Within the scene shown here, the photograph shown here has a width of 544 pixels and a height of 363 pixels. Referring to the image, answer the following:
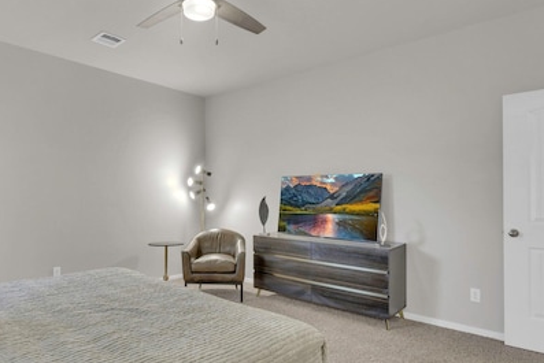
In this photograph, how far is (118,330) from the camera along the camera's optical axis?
1.52 metres

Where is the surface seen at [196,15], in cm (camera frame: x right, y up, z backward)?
(-48, 102, -228)

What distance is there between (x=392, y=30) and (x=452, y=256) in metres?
2.17

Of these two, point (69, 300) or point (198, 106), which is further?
point (198, 106)

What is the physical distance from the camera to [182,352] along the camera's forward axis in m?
1.33

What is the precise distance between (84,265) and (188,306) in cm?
280

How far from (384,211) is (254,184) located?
1.79 meters

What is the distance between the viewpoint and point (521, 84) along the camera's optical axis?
3.42 m

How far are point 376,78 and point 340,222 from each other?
1.58 meters

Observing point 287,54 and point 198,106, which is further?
point 198,106

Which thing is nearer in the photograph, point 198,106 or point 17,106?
point 17,106

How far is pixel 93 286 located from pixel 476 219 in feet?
10.7

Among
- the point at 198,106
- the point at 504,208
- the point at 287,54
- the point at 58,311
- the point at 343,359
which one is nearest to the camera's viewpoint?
the point at 58,311

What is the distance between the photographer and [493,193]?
3.50m

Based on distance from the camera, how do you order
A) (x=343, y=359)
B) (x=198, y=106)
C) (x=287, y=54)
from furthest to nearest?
(x=198, y=106), (x=287, y=54), (x=343, y=359)

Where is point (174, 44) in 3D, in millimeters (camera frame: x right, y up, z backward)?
(-998, 1373, -3698)

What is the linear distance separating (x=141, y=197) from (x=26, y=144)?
4.97 ft

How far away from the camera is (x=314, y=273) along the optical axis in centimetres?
396

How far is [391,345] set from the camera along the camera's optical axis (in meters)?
3.15

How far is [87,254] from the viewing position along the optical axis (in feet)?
13.4

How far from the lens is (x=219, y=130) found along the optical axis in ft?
18.1

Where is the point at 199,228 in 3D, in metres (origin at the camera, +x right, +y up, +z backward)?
(-1.13, -0.72, -5.55)

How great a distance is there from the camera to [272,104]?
498 cm
